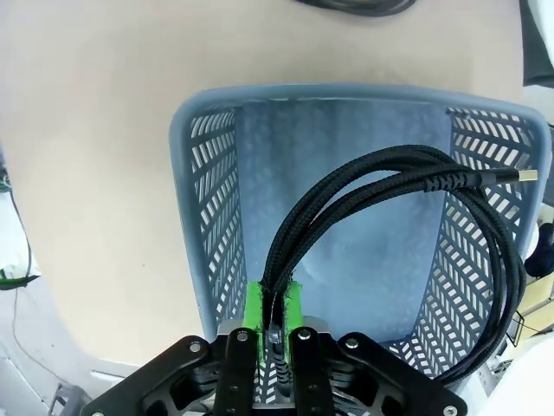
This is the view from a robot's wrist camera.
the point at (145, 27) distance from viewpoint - 9.0 inches
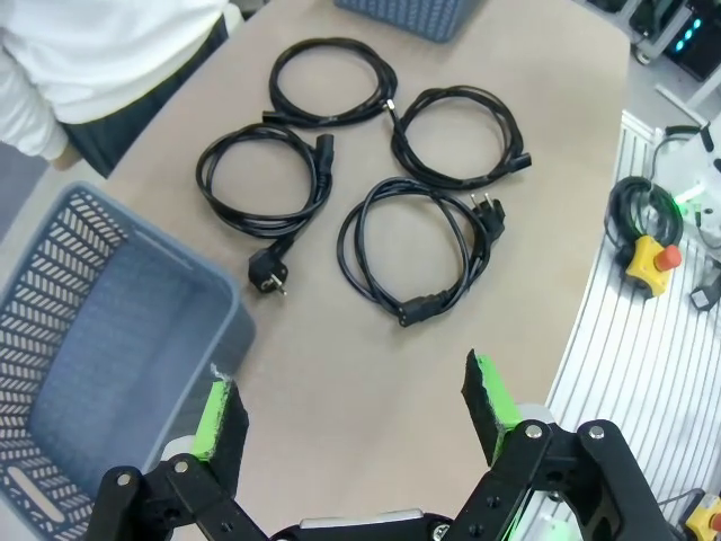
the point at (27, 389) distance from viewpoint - 13.5 inches
